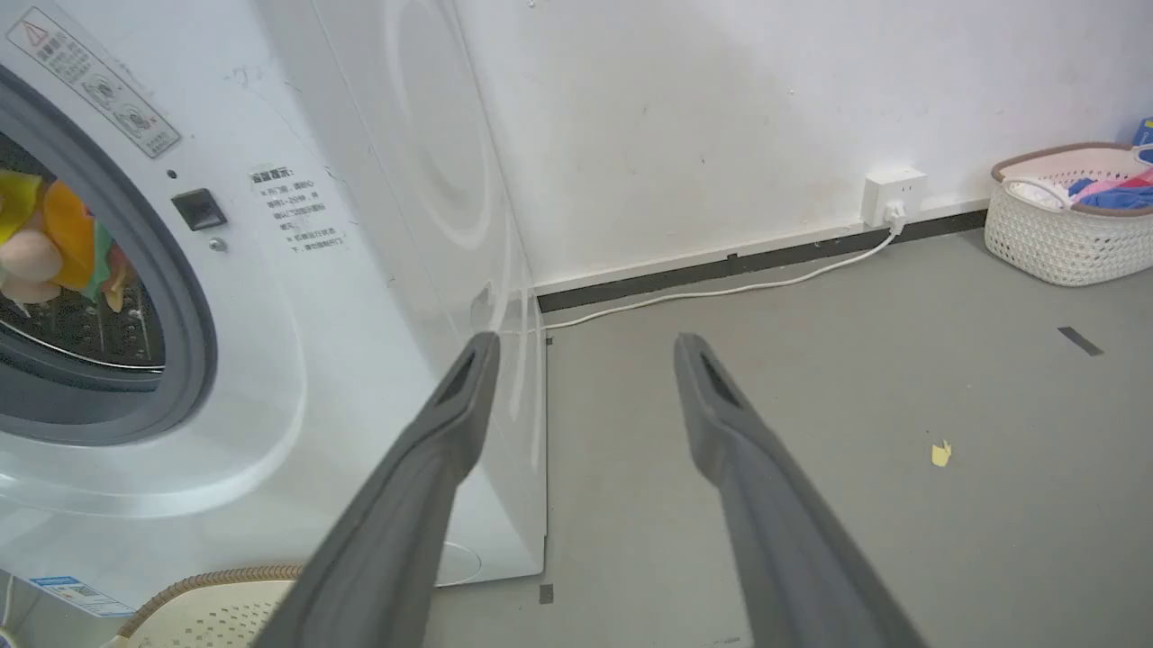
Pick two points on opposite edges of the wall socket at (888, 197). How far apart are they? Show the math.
Real size ≈ 10.8 cm
Opposite edges: (864, 197), (923, 197)
Size in pixels = 923 − 864 = 59 px
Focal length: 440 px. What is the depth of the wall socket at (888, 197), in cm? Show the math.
Distance = focal length × real size / size in pixels = 440 × 10.8 / 59 = 80.5 cm
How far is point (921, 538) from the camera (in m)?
0.469
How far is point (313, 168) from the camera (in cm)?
22.3
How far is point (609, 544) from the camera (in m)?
0.535
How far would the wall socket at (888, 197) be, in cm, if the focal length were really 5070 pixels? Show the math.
Distance = focal length × real size / size in pixels = 5070 × 10.8 / 59 = 928.1 cm
